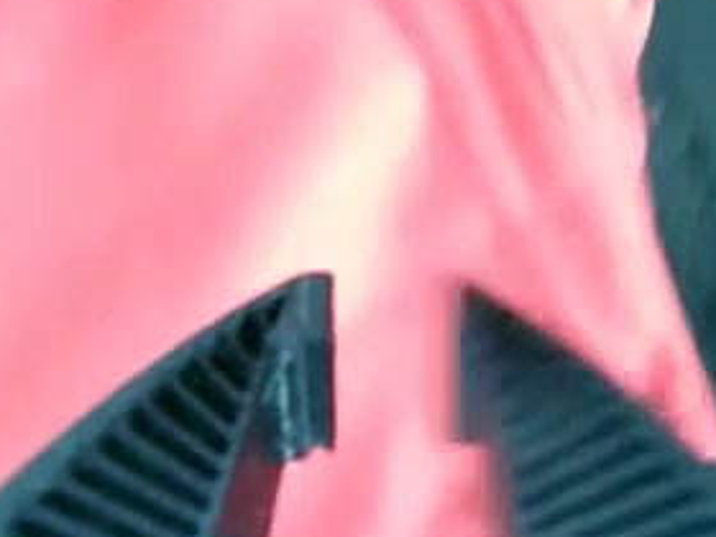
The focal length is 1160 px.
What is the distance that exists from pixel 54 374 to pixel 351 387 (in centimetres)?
5.2

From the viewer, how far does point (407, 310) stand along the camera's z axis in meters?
0.202

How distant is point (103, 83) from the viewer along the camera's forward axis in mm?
200

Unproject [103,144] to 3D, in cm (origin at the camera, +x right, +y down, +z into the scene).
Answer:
(-4.4, -2.1, 20.2)

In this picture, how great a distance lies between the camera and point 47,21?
7.85 inches

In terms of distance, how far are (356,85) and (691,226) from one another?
6.1 cm

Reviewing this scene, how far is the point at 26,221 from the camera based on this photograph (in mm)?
208

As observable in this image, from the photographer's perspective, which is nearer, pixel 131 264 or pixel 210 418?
pixel 210 418

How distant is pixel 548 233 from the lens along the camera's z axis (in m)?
0.192

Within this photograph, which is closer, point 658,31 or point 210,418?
point 210,418

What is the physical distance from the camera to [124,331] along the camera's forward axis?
0.208 meters

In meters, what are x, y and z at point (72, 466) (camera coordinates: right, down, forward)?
(-0.023, 0.016, 0.098)

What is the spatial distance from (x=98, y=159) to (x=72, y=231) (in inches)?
0.53

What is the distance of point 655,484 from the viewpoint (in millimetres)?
94

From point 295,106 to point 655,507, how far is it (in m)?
0.116

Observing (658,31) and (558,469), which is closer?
(558,469)

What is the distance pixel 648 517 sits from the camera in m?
0.090

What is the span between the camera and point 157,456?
9.9 cm

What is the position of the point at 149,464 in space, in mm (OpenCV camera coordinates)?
(-17, 16, 99)

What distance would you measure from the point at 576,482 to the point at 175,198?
0.395ft

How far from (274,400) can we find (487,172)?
87 millimetres
